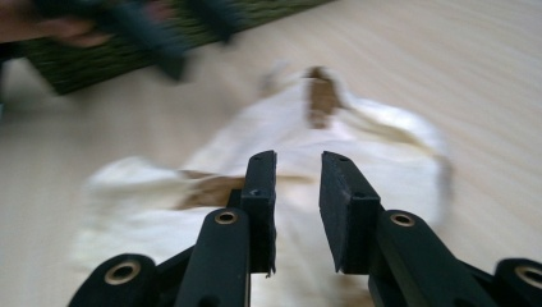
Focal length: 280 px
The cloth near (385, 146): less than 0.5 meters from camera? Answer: Yes.
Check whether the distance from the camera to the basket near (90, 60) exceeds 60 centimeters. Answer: No.
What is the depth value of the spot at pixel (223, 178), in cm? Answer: Approximately 19.6 centimeters.
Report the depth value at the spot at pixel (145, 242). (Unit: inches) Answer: Approximately 6.9 inches.
